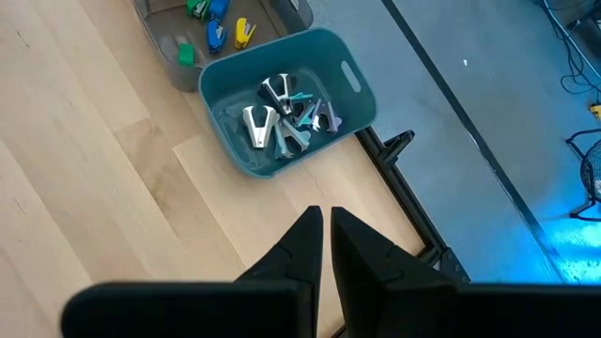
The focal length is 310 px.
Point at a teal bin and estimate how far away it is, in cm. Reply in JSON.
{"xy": [310, 54], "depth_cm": 43.0}
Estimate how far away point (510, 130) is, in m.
1.87
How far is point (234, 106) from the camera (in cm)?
41.2
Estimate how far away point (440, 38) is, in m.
1.84
